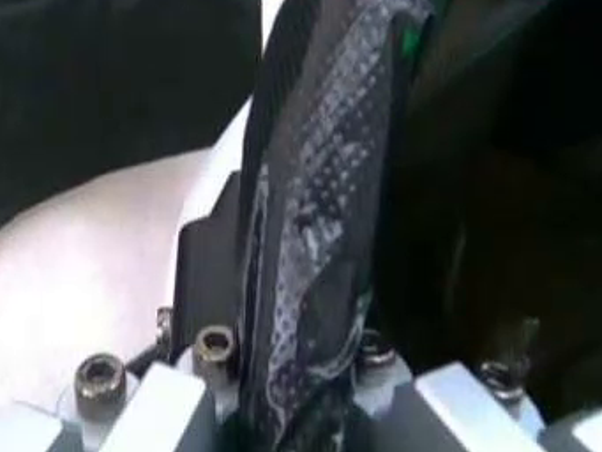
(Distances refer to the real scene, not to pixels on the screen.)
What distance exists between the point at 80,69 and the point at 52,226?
10.5 centimetres

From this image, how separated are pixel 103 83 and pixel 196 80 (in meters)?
0.077

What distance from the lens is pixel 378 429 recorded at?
9.3 centimetres

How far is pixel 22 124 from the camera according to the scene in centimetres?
34.4

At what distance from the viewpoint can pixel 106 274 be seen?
47.0 cm

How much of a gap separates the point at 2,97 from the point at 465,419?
329mm

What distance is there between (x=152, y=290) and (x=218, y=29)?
195 millimetres

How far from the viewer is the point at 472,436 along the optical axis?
7.8cm

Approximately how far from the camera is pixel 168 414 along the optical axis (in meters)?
0.078

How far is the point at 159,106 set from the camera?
0.418m

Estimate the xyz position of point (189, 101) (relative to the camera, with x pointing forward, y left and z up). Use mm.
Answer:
(433, 87, 73)

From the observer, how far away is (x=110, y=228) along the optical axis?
1.504ft

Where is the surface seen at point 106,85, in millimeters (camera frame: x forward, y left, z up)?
(382, 136, 74)

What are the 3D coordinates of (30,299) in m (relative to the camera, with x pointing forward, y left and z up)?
(0.421, 0.212, -0.044)

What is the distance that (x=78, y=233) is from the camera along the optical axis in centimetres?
43.6

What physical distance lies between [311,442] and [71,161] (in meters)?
0.352

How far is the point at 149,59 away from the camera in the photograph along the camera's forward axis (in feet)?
1.302
